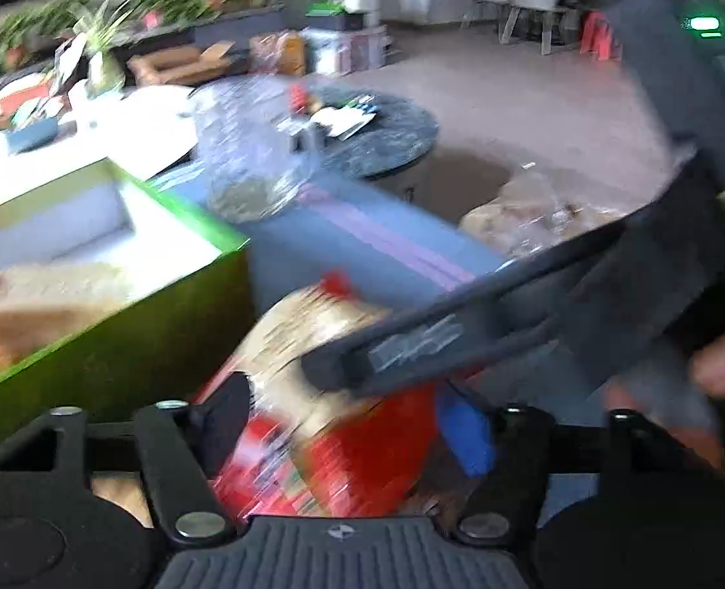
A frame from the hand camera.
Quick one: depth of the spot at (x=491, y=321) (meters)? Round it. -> 0.10
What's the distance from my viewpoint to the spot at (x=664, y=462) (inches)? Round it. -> 3
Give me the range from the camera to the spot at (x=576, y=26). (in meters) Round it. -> 4.11
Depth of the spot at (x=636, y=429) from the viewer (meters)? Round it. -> 0.09
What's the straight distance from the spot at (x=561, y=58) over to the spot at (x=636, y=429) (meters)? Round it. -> 4.31
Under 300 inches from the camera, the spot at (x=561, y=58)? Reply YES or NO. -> YES.
